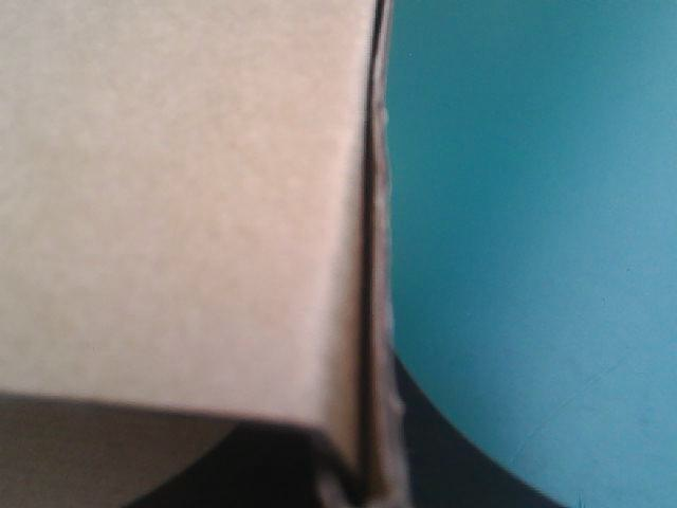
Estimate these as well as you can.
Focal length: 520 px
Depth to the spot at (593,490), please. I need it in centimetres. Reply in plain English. In this image, the depth of the spot at (593,490) is roughly 18 centimetres.
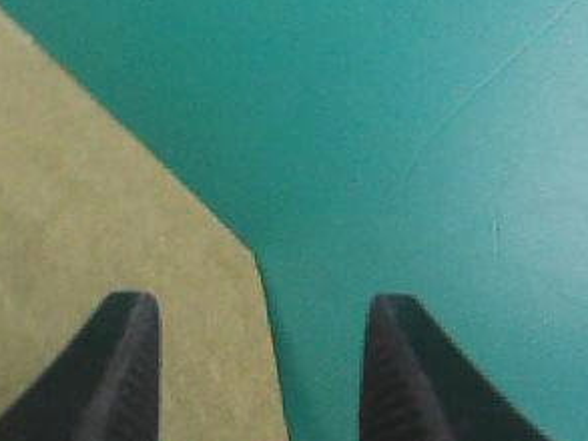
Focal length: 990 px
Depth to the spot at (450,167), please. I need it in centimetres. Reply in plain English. In this image, the depth of the spot at (450,167) is roughly 26 centimetres.
